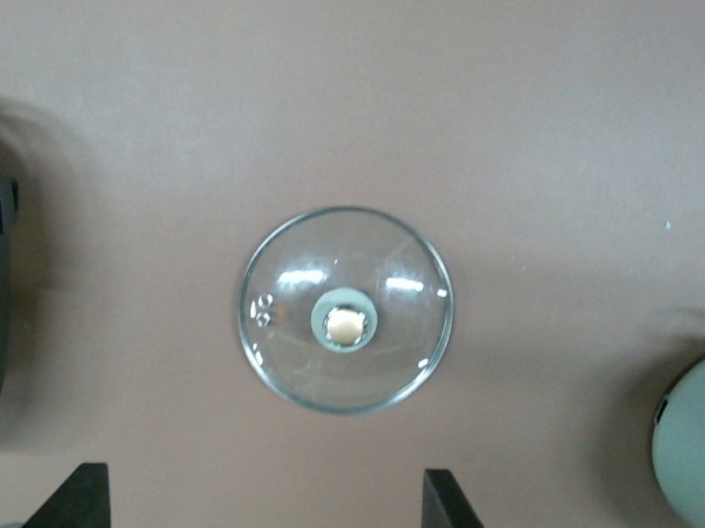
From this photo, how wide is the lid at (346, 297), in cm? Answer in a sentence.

The width across the lid at (346, 297) works out to 24.2 cm.

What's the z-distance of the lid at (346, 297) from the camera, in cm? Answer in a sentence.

Seen from the camera, the lid at (346, 297) lies at a depth of 56.3 cm.

